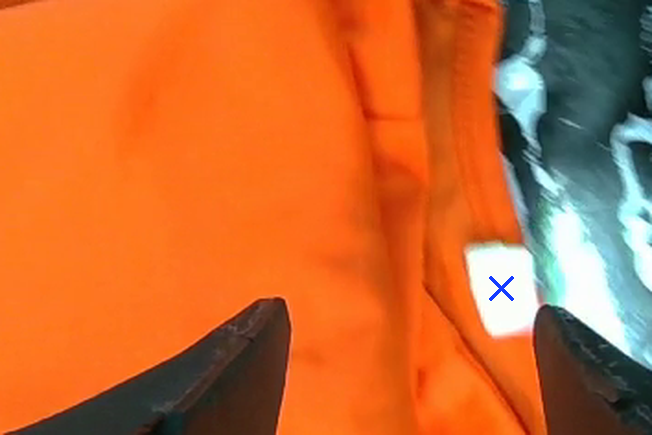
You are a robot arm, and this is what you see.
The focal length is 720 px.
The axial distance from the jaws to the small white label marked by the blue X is 44mm.
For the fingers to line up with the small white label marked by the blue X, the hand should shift 26mm to the right.
